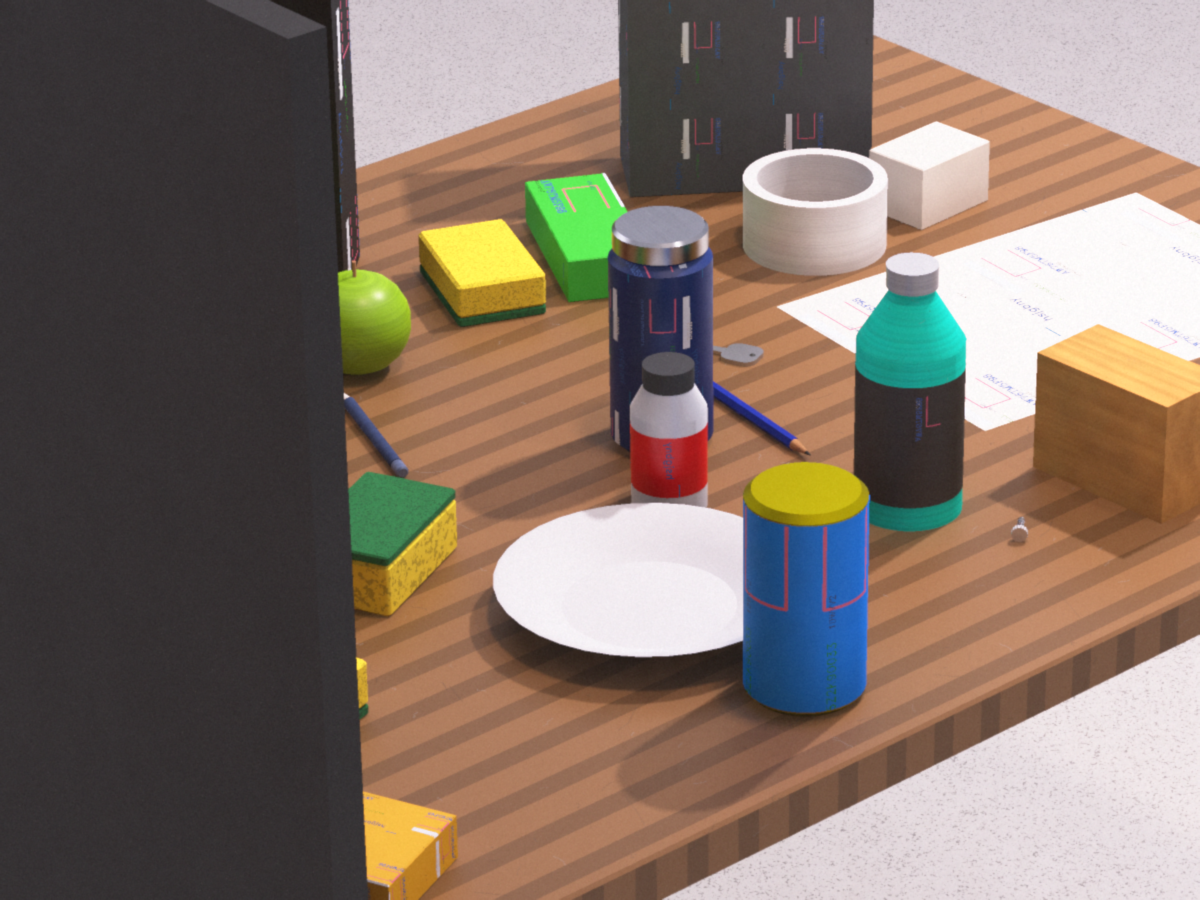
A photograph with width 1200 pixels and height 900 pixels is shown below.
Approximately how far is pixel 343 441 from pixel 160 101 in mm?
170

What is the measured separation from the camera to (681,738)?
7.397 ft

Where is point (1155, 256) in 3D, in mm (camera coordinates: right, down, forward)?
(359, -125, 2771)

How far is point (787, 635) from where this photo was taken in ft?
7.37

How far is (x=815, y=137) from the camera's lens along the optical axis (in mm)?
2857

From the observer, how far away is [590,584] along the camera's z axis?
239.3 cm

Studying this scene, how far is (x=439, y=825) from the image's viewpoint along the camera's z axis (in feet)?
7.00

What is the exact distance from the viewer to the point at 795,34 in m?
2.82

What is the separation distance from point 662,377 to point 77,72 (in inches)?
22.66

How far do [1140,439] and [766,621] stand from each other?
30.9 centimetres

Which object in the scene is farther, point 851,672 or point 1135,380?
point 1135,380

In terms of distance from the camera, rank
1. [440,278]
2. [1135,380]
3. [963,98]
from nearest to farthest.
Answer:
1. [1135,380]
2. [440,278]
3. [963,98]

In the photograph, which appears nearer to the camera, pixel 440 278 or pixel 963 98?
pixel 440 278

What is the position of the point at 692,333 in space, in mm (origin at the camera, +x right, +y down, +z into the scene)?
(54, -68, 2495)

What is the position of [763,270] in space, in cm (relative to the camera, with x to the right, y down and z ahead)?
(10.5, -11.6, 276.2)

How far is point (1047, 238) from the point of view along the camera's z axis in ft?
9.18

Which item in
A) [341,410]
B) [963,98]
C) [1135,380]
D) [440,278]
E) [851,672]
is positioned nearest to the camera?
[341,410]

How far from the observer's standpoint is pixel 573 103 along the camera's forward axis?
9.871 feet

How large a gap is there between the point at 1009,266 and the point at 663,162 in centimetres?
25.2

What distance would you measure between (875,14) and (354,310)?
2.48 meters

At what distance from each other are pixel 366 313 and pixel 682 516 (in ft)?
0.92

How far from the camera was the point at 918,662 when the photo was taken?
2.32 m

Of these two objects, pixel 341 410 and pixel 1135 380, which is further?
pixel 1135 380
